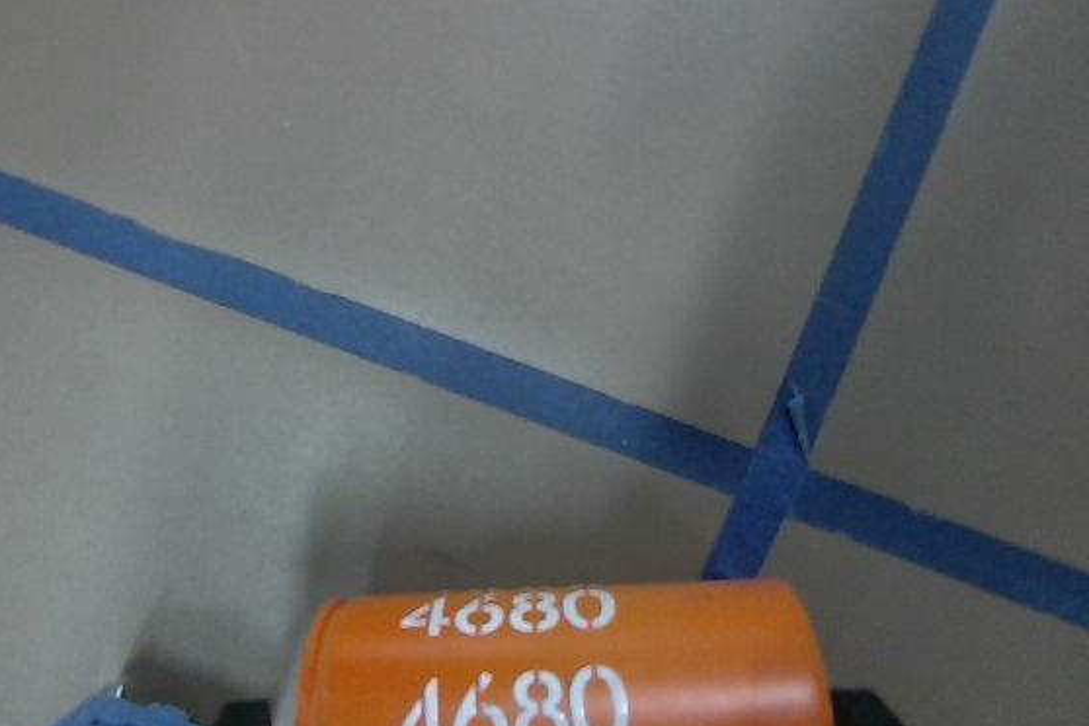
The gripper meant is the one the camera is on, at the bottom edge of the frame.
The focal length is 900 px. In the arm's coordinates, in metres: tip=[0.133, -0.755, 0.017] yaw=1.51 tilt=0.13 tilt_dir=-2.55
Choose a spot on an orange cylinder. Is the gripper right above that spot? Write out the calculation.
Orange cylinder: at (566, 721)
Going straight down, the gripper lands at: (540, 716)
Offset right in the image ≈ 0.004 m
Offset up in the image ≈ 0.011 m
Image right, in the arm's axes = (cos(yaw), sin(yaw)) = (cos(1.51), sin(1.51)) = (0.061, 0.998)
Image up, in the arm's axes = (-sin(yaw), cos(yaw)) = (-0.998, 0.061)
Move = offset right * image right + offset up * image up = 0.004 * (0.061, 0.998) + 0.011 * (-0.998, 0.061) = (-0.011, 0.005) m
Target = tip + move = (0.133, -0.755) + (-0.011, 0.005) = (0.122, -0.750) m
Distance to move = sqrt((-0.011)^2 + 0.005^2) = 0.012 m
Lined up (within 0.02 m)? 0.012 < 0.02, so yes
